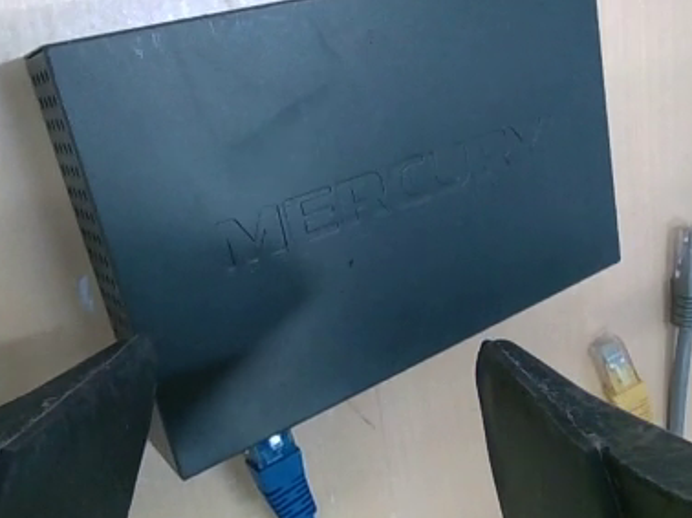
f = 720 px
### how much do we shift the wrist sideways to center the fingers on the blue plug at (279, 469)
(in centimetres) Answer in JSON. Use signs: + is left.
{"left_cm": 1.1}

